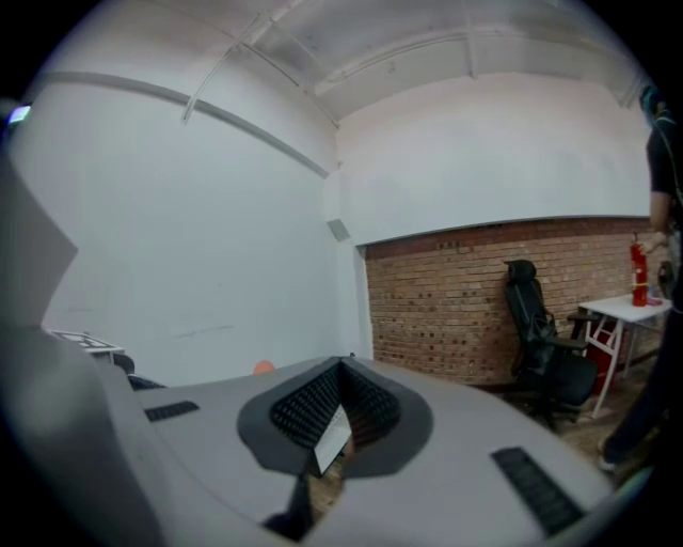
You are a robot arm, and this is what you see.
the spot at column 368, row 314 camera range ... 5.1 ft.
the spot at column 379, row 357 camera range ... 4.9 ft.
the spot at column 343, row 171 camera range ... 4.9 ft.
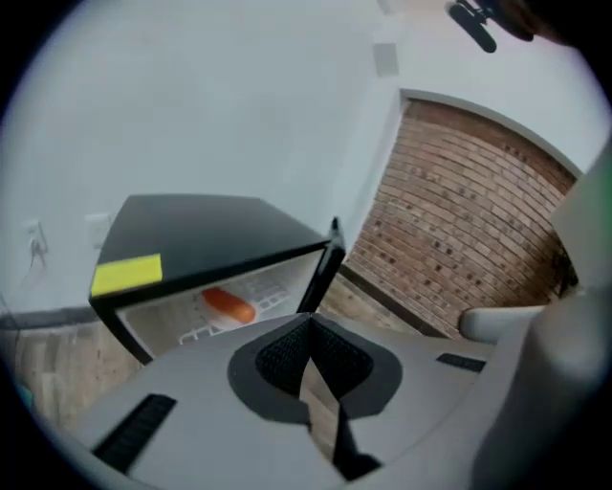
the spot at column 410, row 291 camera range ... 2.6 ft.
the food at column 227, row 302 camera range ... 1.0 ft.
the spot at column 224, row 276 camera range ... 0.5 ft.
